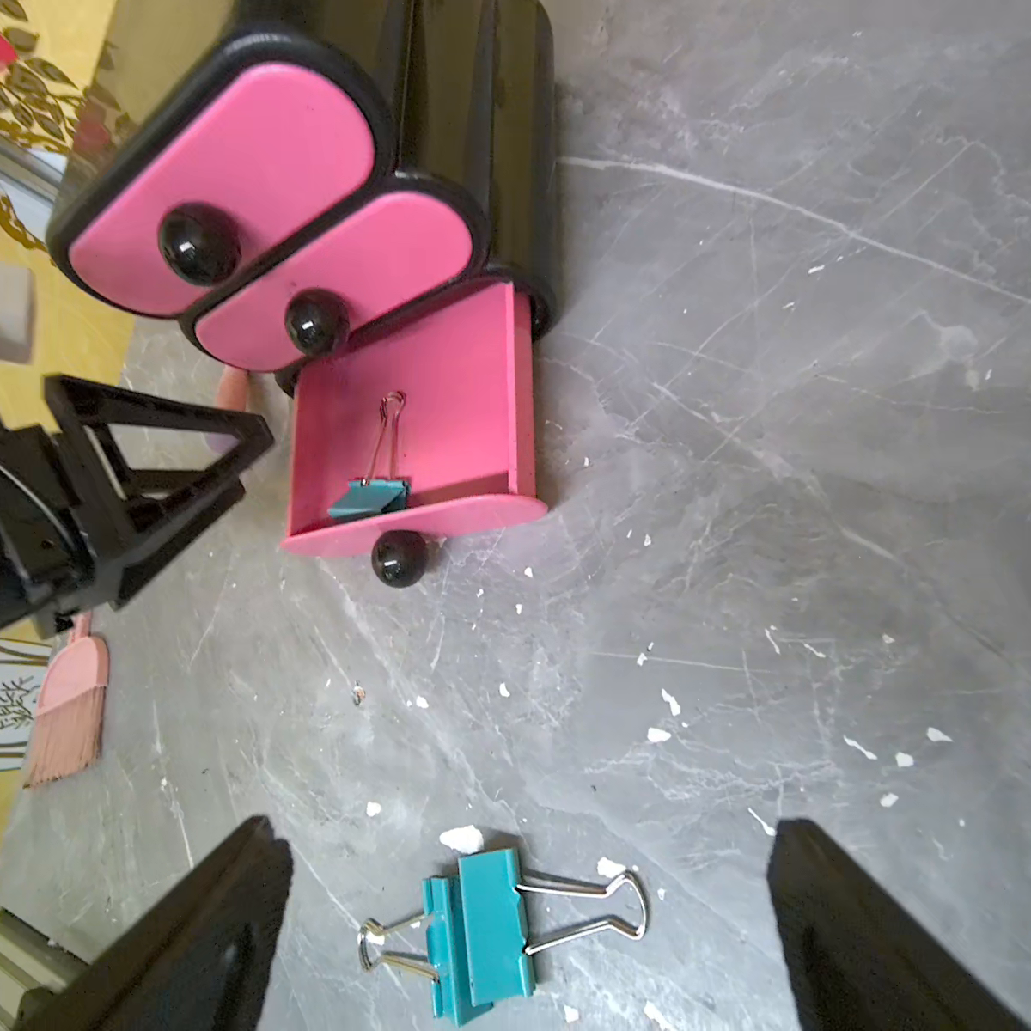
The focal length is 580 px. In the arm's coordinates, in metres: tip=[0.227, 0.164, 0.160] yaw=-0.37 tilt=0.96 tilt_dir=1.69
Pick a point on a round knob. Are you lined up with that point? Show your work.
Round knob: pixel (199, 234)
Spot straight below the gripper: (751, 792)
Offset right in the picture ≈ -0.152 m
Offset up in the picture ≈ 0.195 m
Picture right, in the arm's axes = (cos(yaw), sin(yaw)) = (cos(-0.37), sin(-0.37)) = (0.932, -0.362)
Picture up, in the arm's axes = (-sin(yaw), cos(yaw)) = (0.362, 0.932)
Move = offset right · picture right + offset up · picture up = -0.152 · (0.932, -0.362) + 0.195 · (0.362, 0.932) = (-0.071, 0.237) m
New position = tip + move = (0.227, 0.164) + (-0.071, 0.237) = (0.156, 0.401) m
Length of the move = √((-0.071)² + 0.237²) = 0.247 m
Lined up (within 0.02 m)? 0.247 ≥ 0.02, so no
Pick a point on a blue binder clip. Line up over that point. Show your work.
Blue binder clip: pixel (479, 950)
Spot straight below the gripper: (751, 792)
Offset right in the picture ≈ -0.113 m
Offset up in the picture ≈ -0.062 m
Picture right, in the arm's axes = (cos(yaw), sin(yaw)) = (cos(-0.37), sin(-0.37)) = (0.932, -0.362)
Picture up, in the arm's axes = (-sin(yaw), cos(yaw)) = (0.362, 0.932)
Move = offset right · picture right + offset up · picture up = -0.113 · (0.932, -0.362) + (-0.062) · (0.362, 0.932) = (-0.128, -0.017) m
New position = tip + move = (0.227, 0.164) + (-0.128, -0.017) = (0.099, 0.147) m
Length of the move = √((-0.128)² + (-0.017)²) = 0.129 m
Already lined up (within 0.02 m)? 0.129 ≥ 0.02, so no
